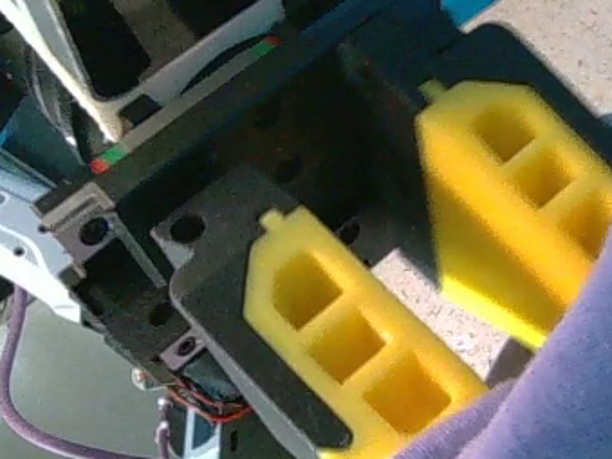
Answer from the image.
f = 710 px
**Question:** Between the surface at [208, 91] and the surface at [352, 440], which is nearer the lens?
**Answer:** The surface at [352, 440] sits closer.

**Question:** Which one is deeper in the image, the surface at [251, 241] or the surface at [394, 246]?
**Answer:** The surface at [394, 246] is deeper.

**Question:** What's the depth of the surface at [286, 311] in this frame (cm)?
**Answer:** The surface at [286, 311] sits about 11.0 centimetres away.

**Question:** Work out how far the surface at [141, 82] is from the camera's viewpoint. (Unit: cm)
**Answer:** Maybe 12.1 centimetres.

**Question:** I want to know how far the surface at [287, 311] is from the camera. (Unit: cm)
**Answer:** 11.1 centimetres from the camera.

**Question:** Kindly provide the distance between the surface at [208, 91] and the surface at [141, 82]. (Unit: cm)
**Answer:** Around 1.4 centimetres.

